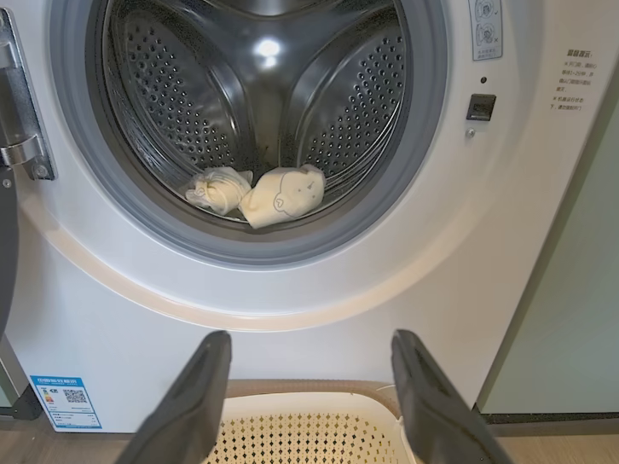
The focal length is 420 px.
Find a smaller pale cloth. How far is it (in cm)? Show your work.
Position in the image: (285, 194)
Opposite edges: (240, 205), (324, 183)
Apparent size = √((324 − 240)² + (205 − 183)²) = 87 px
True size ≈ 10.1 cm
Distance from the camera = focal length × true size ÷ apparent size = 420 × 10.1 ÷ 87 = 48.8 cm
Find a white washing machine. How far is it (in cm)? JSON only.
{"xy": [474, 60], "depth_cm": 33.7}
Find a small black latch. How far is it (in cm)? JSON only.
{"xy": [482, 101], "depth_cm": 35.7}
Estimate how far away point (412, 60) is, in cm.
34.0
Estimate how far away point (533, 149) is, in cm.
36.3
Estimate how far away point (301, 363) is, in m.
0.524
